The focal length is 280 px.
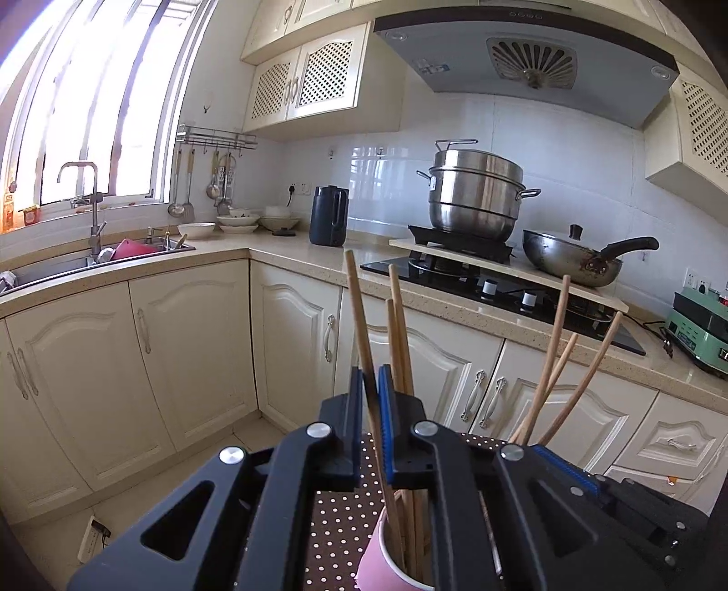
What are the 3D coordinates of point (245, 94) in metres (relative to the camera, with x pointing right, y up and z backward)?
(-0.653, 1.133, -1.085)

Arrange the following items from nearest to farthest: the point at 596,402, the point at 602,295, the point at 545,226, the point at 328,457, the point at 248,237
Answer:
the point at 328,457, the point at 596,402, the point at 602,295, the point at 545,226, the point at 248,237

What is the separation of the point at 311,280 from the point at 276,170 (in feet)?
3.494

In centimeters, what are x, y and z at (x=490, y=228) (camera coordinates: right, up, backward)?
(33.6, 20.5, -68.9)

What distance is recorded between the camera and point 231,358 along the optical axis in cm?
94.4

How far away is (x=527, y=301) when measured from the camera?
1.842 feet

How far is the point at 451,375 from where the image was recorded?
598 millimetres

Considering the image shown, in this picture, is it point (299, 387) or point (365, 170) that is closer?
point (299, 387)

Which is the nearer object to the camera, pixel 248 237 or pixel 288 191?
pixel 248 237

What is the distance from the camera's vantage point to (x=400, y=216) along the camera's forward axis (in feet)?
3.976

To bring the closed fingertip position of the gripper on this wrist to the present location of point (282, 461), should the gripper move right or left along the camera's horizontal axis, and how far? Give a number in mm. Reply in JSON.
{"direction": "left", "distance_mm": 22}

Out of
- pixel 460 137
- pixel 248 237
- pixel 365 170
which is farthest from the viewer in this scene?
pixel 365 170

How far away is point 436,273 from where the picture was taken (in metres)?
0.782

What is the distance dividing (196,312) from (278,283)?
289 millimetres

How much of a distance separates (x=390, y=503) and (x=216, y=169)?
1510mm

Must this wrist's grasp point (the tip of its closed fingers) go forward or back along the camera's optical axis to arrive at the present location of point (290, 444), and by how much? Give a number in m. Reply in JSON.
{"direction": "back", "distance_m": 0.059}

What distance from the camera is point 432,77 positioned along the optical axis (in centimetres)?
80.8

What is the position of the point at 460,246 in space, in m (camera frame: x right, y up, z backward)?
(0.250, 0.156, -0.707)

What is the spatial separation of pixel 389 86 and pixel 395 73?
0.097 m

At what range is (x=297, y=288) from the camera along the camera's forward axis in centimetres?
80.2

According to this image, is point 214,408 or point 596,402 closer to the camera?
point 596,402

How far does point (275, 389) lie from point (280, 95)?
1312mm

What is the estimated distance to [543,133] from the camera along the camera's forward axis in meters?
0.769

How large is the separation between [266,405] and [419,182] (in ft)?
3.830

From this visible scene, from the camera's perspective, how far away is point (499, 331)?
0.508m

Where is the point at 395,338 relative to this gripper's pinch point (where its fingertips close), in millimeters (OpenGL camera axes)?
(16, 16, -18)

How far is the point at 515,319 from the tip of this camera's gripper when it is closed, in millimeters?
490
